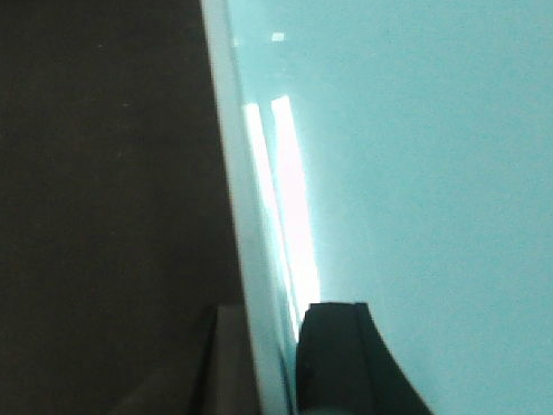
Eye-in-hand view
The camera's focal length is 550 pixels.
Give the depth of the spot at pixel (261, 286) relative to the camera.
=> 0.146 meters
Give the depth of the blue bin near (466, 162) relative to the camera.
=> 0.202 meters
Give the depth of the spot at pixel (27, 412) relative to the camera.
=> 0.464 meters
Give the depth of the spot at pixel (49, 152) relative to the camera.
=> 0.572 meters
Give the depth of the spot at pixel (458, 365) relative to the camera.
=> 0.184 meters
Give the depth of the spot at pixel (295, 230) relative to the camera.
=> 0.186 meters
